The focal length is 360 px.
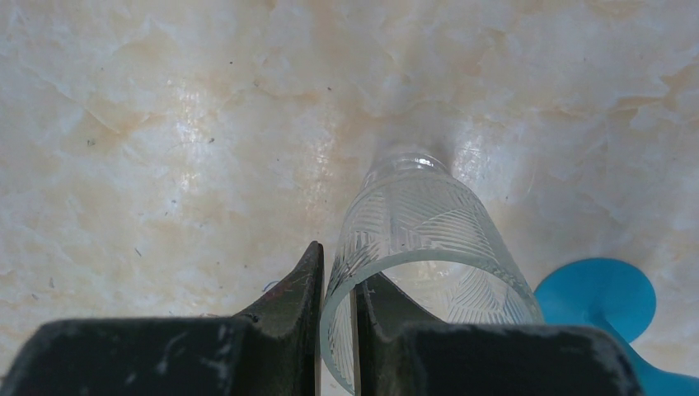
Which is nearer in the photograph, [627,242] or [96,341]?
[96,341]

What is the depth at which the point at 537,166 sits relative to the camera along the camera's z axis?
204 mm

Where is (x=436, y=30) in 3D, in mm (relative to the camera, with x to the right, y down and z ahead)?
(46, -90, 187)

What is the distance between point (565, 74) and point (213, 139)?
0.205m

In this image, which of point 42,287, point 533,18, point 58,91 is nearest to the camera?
point 533,18

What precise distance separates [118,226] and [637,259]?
13.68 inches

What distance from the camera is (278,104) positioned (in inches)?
8.31

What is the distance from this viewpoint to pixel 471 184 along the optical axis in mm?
212

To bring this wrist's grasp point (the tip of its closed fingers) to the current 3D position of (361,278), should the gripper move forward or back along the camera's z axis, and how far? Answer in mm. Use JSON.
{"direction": "back", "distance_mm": 53}

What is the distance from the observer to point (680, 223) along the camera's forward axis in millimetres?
205

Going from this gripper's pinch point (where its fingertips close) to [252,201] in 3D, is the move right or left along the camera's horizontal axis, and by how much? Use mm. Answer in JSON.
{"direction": "left", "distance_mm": 60}

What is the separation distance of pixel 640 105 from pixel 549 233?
0.274ft

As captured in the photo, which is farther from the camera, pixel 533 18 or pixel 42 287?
pixel 42 287

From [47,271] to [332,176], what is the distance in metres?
0.249

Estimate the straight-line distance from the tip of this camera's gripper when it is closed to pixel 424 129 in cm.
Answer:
9.6

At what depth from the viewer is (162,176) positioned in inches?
9.37

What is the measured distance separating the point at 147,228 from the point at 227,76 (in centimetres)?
12.6

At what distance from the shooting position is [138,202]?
24.7cm

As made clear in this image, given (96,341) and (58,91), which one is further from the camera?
(58,91)

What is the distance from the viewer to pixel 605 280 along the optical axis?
220 mm

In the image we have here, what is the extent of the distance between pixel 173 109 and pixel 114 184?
0.075 metres

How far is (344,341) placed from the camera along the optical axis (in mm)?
112

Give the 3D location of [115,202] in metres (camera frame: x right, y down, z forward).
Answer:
(-0.166, 0.002, 0.250)

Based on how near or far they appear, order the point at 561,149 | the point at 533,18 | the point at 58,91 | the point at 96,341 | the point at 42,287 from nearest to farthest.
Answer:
the point at 96,341
the point at 533,18
the point at 561,149
the point at 58,91
the point at 42,287

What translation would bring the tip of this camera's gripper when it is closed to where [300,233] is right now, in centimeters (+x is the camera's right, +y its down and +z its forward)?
(-2.9, 0.1, 9.0)

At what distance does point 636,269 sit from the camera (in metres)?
0.217

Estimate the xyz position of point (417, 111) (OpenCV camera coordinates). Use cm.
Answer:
(3.8, -5.0, 20.2)
